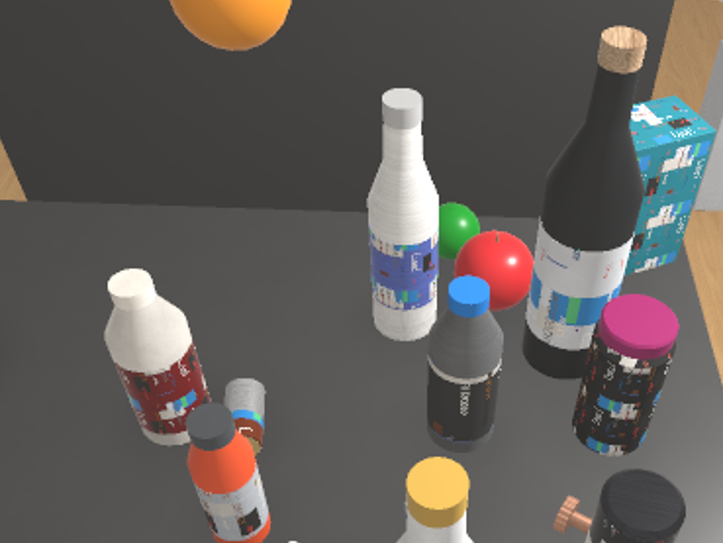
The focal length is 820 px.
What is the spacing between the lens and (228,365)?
0.756 metres

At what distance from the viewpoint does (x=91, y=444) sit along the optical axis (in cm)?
69.7

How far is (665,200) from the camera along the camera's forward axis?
77.1 centimetres

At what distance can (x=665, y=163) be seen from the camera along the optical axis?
739 mm

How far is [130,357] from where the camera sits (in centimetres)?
62.1

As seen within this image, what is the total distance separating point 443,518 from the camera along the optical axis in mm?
374

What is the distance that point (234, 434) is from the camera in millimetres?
545

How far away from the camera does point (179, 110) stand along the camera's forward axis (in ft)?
3.855

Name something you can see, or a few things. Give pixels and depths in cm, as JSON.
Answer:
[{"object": "can", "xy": [627, 536], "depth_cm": 46.0}, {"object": "battery", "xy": [247, 408], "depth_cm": 67.6}, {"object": "bottle", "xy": [226, 479], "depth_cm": 55.1}]
